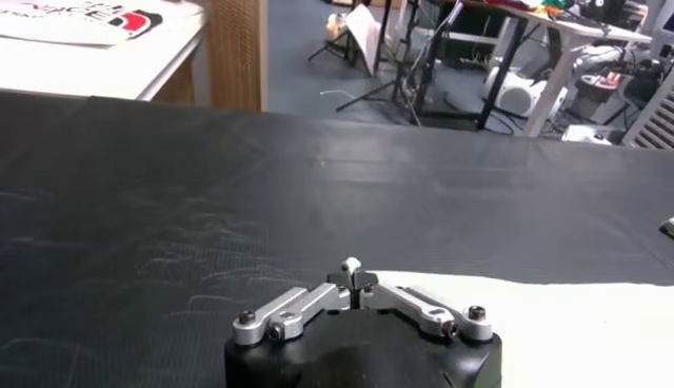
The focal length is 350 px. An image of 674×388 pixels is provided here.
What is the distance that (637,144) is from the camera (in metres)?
1.270

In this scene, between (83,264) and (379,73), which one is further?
(379,73)

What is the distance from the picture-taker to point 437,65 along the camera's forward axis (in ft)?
11.109

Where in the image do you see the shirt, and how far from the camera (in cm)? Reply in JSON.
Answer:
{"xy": [549, 333], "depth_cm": 21.6}

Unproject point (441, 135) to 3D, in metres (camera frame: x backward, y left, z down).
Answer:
(-0.397, -0.120, -0.068)

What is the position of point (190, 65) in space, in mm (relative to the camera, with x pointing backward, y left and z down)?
(-842, 360, -316)

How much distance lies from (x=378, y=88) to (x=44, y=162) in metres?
2.582

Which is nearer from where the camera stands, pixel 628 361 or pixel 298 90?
pixel 628 361

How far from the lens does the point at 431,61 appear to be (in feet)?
6.521

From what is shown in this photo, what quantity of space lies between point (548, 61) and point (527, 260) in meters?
2.741

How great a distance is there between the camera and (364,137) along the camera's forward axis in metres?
0.369

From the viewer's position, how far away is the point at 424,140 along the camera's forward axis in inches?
15.04

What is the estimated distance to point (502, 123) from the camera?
8.070 feet

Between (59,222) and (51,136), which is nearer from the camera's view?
(59,222)

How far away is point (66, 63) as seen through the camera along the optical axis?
16.73 inches

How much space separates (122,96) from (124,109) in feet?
0.226

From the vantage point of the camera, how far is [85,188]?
252mm

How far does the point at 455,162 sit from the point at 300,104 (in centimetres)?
205.5
